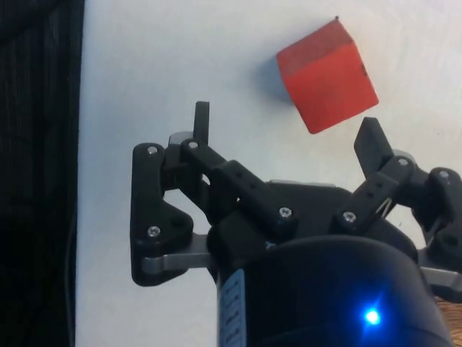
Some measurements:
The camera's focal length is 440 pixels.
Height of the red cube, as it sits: 5.3 centimeters
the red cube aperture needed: 4.8 centimeters
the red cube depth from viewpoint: 27.8 centimeters
